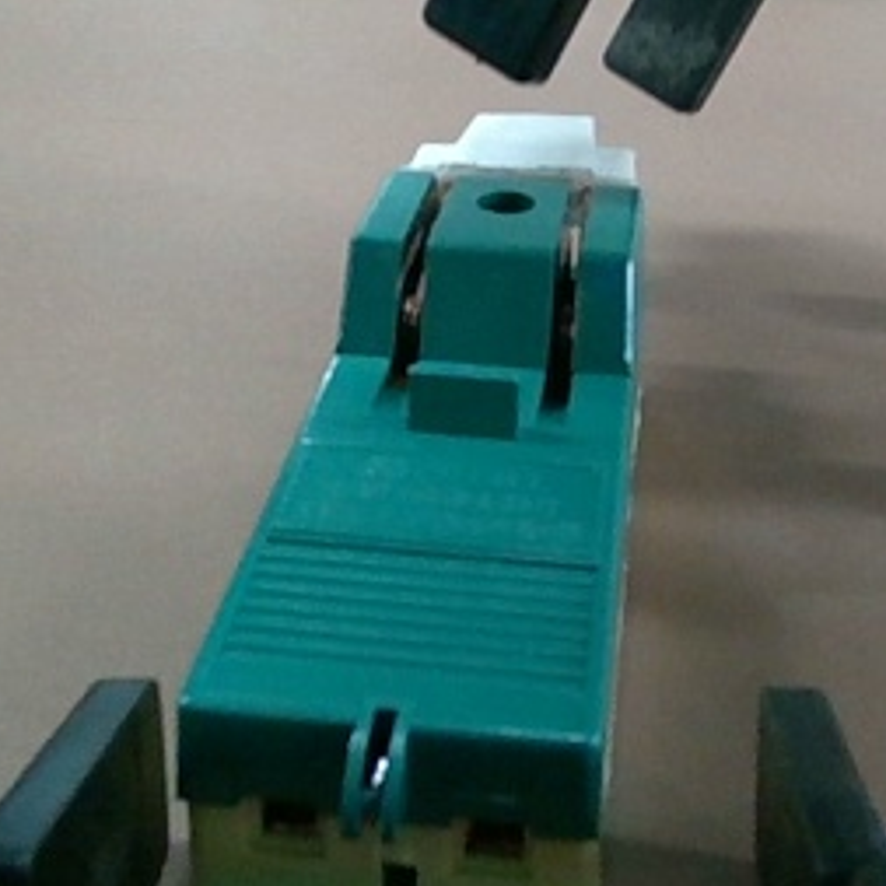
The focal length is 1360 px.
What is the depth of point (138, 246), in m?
0.297
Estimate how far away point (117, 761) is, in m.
0.140
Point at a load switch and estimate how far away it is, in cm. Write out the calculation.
Position in the image: (443, 562)
Endpoints: (265, 514), (624, 541)
Apparent size = sqrt((624 - 265)^2 + (541 - 514)^2) = 360 px
Actual size: about 4.3 cm
Distance from the camera = focal length * actual size / apparent size = 1360 * 4.3 / 360 = 16.2 cm
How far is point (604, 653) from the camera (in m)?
0.144
